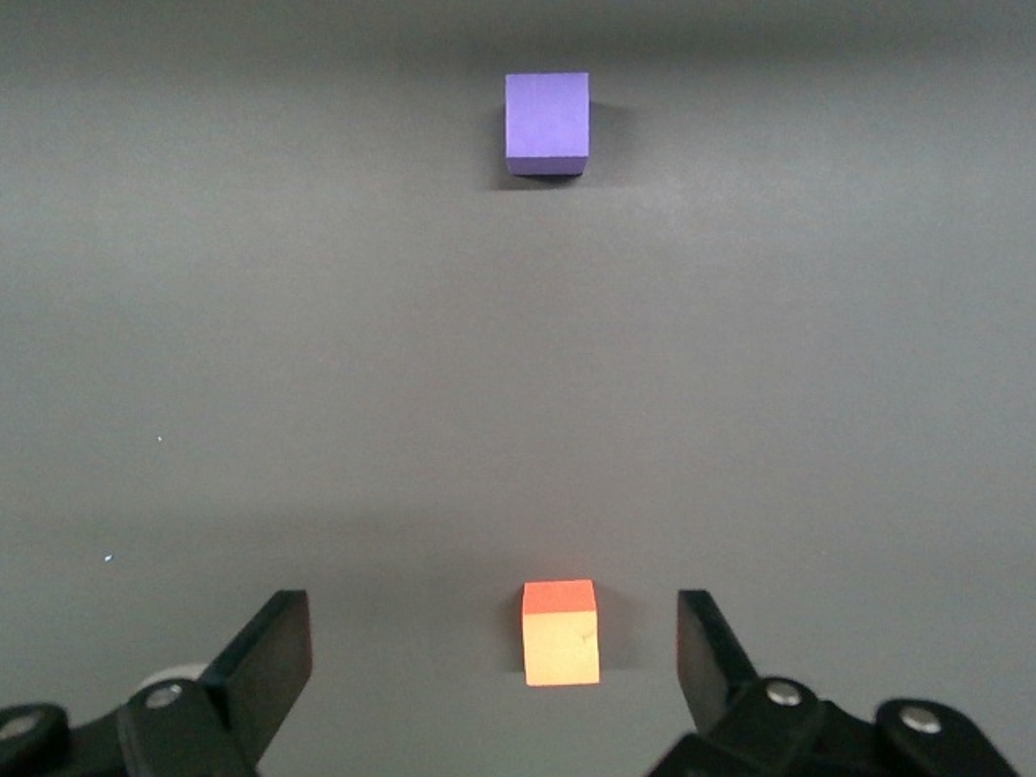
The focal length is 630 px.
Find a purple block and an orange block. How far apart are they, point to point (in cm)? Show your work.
Purple block: pixel (546, 122), depth ≈ 46.4 cm
Orange block: pixel (562, 633), depth ≈ 51.3 cm
Offset across the image ≈ 39.9 cm
Depth offset = 51.3 - 46.4 = 4.9 cm
Distance = √(offset across the image² + depth offset²) = √(39.9² + 4.9²) = 40.2 cm
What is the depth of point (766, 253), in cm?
52.5
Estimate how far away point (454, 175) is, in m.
0.526
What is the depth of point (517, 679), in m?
0.575
